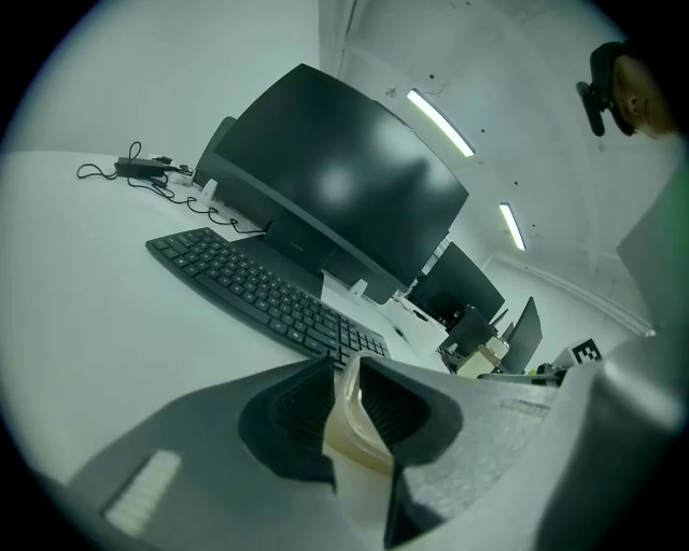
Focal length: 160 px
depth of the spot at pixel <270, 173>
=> about 26.3 cm
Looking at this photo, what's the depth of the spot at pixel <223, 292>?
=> about 16.2 cm
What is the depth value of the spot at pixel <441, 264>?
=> about 77.4 cm
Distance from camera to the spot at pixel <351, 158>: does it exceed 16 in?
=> no
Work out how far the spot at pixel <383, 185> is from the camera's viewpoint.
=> about 30.1 cm
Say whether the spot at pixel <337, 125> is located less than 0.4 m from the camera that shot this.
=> yes
